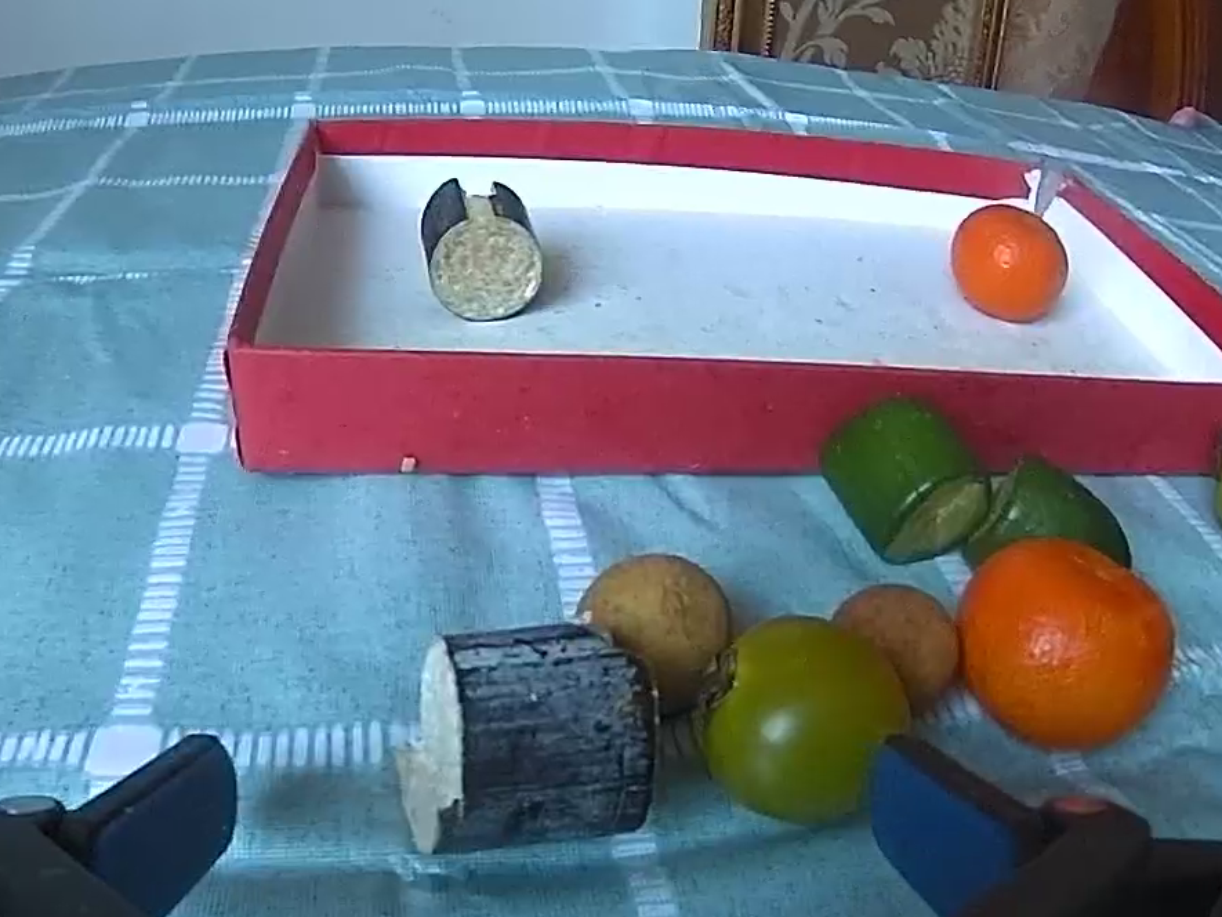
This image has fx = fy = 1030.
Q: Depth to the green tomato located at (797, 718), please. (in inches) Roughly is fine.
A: Around 6 inches
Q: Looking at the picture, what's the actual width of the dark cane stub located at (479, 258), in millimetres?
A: Around 33 millimetres
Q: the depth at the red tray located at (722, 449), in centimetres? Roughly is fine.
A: Around 25 centimetres
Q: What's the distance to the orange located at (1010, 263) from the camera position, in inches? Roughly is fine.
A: Around 13 inches
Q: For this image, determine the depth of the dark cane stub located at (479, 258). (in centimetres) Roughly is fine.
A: Around 30 centimetres
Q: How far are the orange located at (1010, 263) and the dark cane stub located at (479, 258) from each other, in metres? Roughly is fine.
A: Around 0.18 metres
